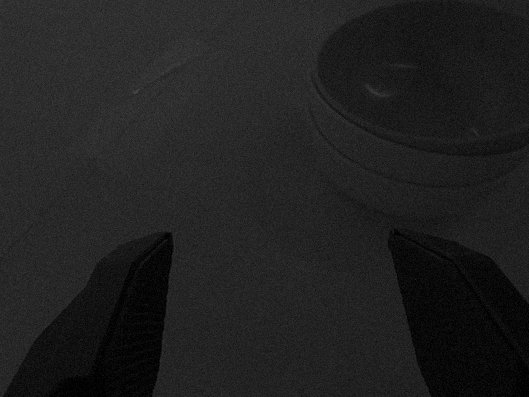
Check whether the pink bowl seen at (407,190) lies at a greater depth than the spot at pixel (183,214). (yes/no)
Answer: No
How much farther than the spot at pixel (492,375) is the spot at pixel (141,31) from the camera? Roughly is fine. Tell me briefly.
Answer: Estimated 41 cm.
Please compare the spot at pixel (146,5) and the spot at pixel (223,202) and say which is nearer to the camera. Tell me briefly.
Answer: That's the spot at pixel (223,202).
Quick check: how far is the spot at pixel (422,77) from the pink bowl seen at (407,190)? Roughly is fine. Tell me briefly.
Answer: That's roughly 12 cm.
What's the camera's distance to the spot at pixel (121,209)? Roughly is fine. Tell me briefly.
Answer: Approximately 31 cm.
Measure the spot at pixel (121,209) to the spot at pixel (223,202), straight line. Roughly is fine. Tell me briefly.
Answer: roughly 7 cm
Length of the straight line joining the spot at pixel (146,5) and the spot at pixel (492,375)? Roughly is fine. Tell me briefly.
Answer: ~54 cm
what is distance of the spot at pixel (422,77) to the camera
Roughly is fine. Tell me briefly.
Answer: The spot at pixel (422,77) sits about 32 cm away.
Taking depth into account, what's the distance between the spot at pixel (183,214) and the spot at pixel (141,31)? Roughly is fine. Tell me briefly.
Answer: Around 27 cm.
